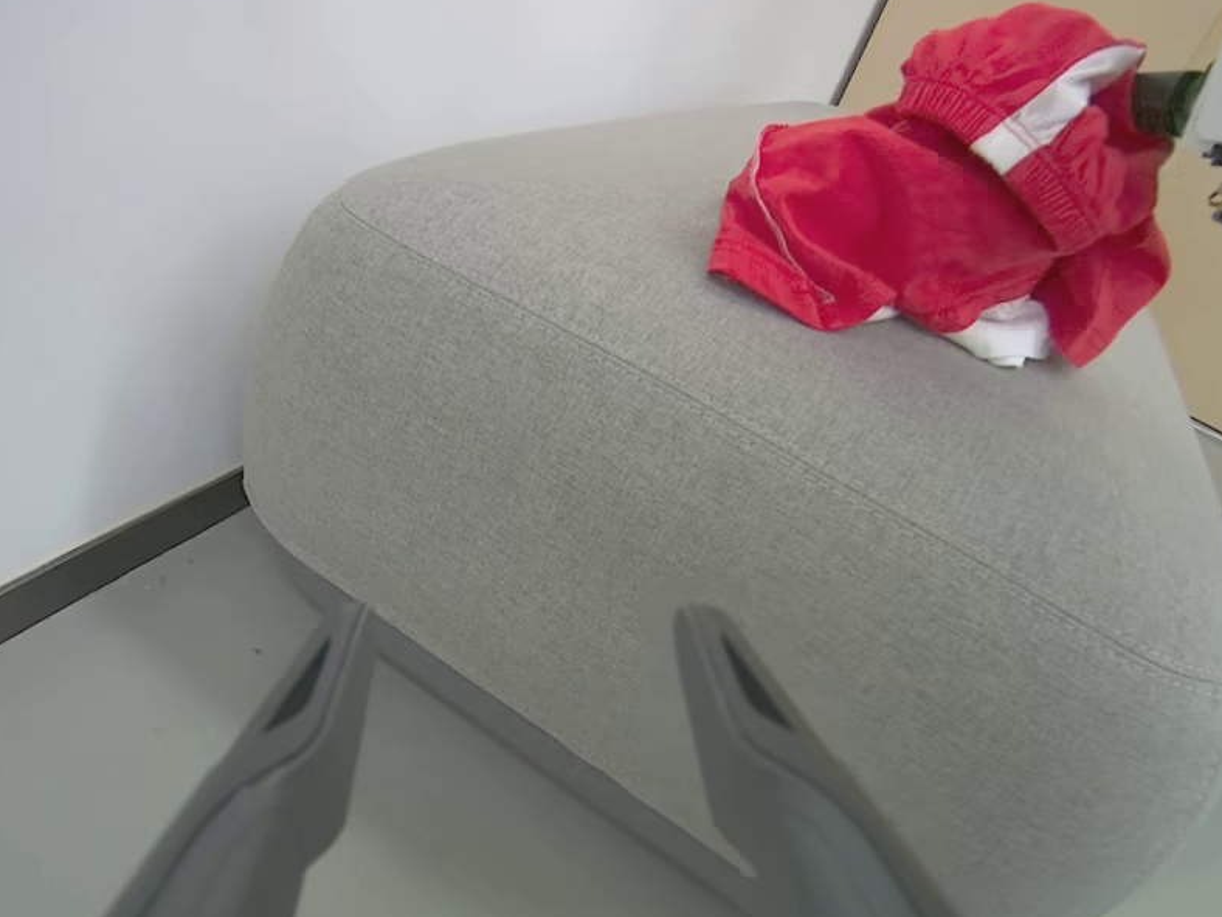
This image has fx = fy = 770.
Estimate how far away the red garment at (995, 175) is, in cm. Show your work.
True size ≈ 17.9 cm
Edge pixels: (759, 142), (1153, 198)
Size in pixels = √((1153 - 759)² + (198 - 142)²) = 398 px
Distance from the camera = focal length · true size / size in pixels = 770 · 17.9 / 398 = 34.6 cm
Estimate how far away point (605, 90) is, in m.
0.782
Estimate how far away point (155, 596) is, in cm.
56.8
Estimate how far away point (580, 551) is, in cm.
37.1
